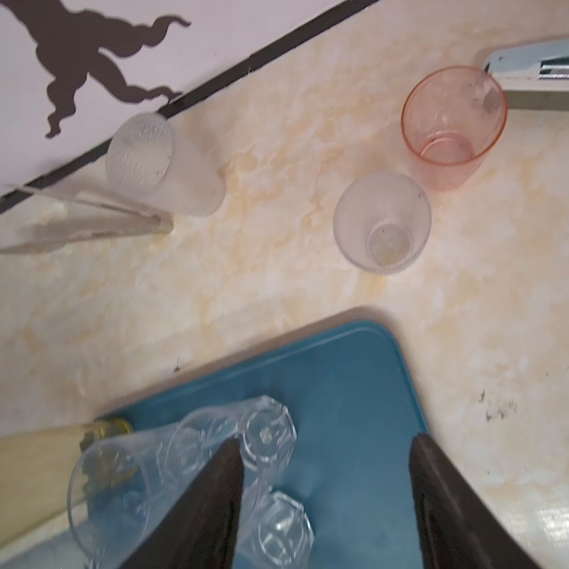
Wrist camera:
Compared with panning left, does panning the camera right carry less or more chance of the frosted tumbler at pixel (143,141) blocking the middle of the view?
less
From the camera's view, if the gripper moved a little rightward, would the space between it and the frosted tumbler get smaller or larger?
larger
